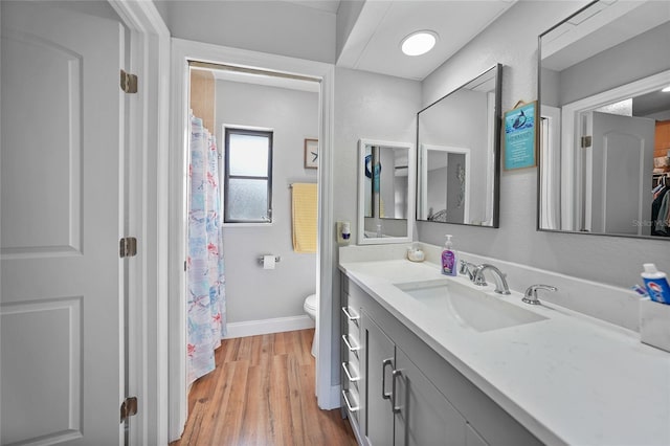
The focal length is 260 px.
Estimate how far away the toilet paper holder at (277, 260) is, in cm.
249.0
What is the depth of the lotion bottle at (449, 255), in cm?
133.0
